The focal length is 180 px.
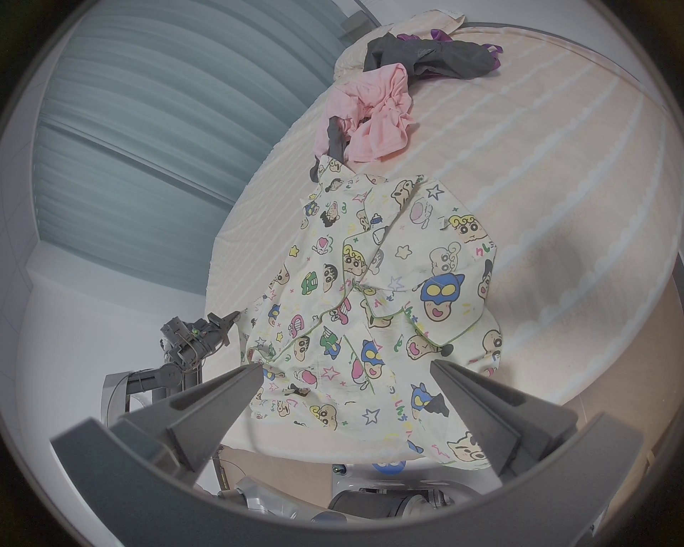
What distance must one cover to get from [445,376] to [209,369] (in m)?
1.017

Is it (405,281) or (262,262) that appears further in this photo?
(262,262)

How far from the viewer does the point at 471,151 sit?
208 millimetres

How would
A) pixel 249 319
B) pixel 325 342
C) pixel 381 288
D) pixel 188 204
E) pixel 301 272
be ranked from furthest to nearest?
1. pixel 188 204
2. pixel 249 319
3. pixel 301 272
4. pixel 325 342
5. pixel 381 288

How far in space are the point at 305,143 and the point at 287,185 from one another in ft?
0.710

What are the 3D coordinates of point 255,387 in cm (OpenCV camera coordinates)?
(-4.6, 6.0, 8.4)

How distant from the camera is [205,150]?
104.3 centimetres

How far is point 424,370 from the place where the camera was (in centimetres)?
15.9

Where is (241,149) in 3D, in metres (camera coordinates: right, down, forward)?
(-0.771, -0.967, 1.149)

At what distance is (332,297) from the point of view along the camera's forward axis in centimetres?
31.0

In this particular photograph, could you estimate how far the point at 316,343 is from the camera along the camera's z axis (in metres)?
0.309

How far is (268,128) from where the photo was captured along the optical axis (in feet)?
3.616

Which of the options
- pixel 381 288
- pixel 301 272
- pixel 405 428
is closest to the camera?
pixel 405 428

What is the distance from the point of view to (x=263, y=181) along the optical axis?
33.40 inches

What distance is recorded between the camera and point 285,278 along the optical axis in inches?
16.25

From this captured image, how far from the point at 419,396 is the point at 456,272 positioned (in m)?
0.136

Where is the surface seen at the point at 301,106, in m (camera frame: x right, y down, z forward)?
(-0.291, -1.225, 1.042)

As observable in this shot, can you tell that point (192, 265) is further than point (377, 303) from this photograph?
Yes

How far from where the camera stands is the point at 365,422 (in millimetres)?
202

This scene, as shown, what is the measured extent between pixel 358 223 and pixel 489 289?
22.4 centimetres

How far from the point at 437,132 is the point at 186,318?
289.9cm

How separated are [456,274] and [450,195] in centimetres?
12.4

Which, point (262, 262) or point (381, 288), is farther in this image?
point (262, 262)
